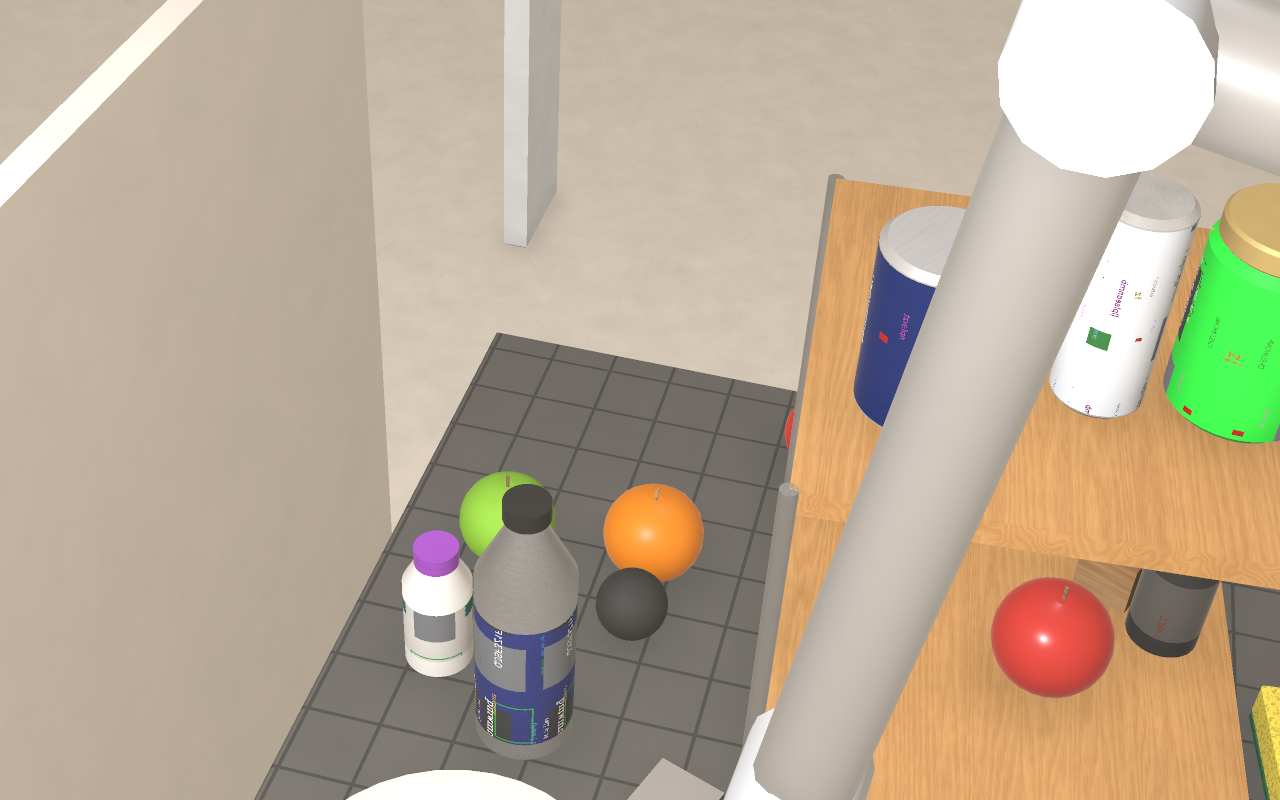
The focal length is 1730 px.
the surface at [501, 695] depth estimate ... 1.089 m
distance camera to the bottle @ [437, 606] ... 1.131 m
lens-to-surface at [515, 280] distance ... 2.751 m
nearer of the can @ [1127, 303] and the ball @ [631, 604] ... The can
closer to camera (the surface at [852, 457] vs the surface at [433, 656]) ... The surface at [852, 457]
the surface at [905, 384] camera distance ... 0.691 m
